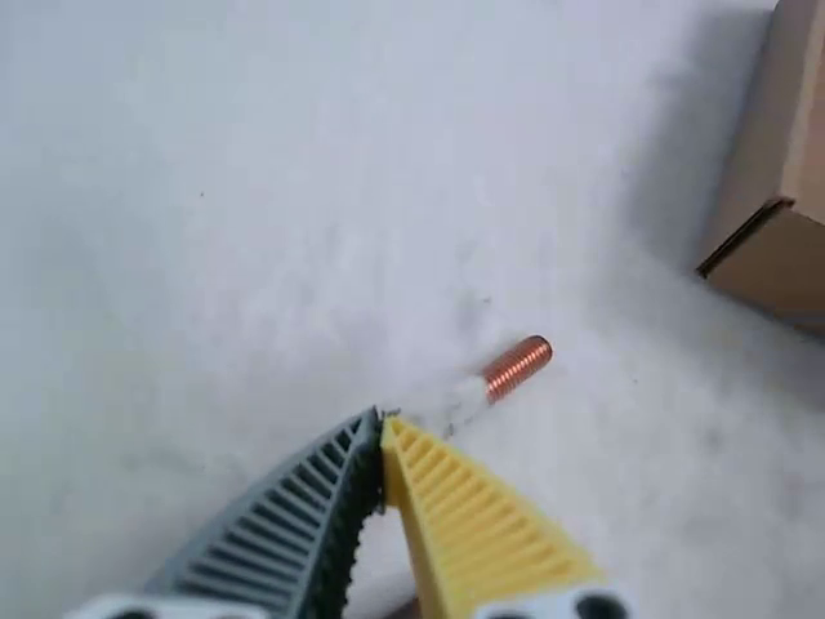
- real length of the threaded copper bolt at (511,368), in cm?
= 2.2
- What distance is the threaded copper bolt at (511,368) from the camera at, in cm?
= 16.1
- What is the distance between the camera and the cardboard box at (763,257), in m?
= 0.164
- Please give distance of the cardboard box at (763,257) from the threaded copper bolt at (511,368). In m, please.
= 0.078
